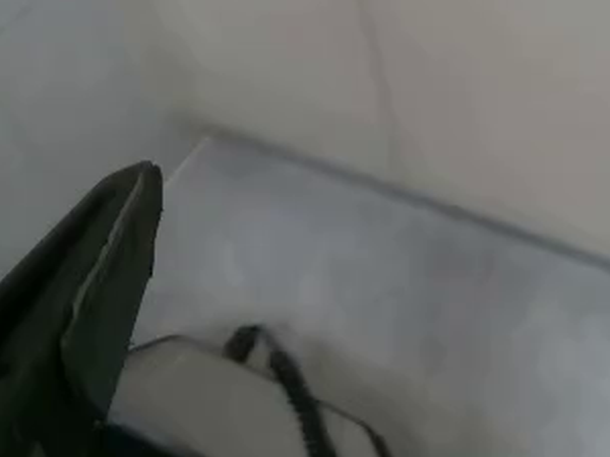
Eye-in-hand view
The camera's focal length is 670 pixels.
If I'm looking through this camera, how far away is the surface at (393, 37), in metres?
Its depth is about 0.707 metres.
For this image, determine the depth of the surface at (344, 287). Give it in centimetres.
94.9 centimetres from the camera.
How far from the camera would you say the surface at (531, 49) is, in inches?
It's roughly 24.2 inches from the lens.
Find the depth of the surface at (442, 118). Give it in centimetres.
The surface at (442, 118) sits about 78.1 centimetres away.
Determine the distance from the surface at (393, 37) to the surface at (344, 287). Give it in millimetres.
Looks like 379 millimetres.
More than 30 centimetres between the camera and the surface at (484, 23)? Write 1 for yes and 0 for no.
1
